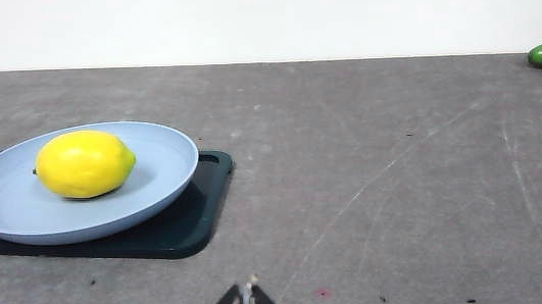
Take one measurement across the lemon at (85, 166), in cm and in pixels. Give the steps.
True span: about 5.8 cm
Opposite edges: (85, 130), (85, 198)
Apparent span = 198 - 130 = 68 px
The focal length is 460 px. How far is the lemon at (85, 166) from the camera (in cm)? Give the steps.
Depth = focal length * true span / apparent span = 460 * 5.8 / 68 = 39.2 cm
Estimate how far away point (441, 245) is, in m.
0.33
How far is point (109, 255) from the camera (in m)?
0.35
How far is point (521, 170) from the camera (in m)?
0.41
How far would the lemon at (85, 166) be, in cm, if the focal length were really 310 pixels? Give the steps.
Depth = focal length * true span / apparent span = 310 * 5.8 / 68 = 26.4 cm
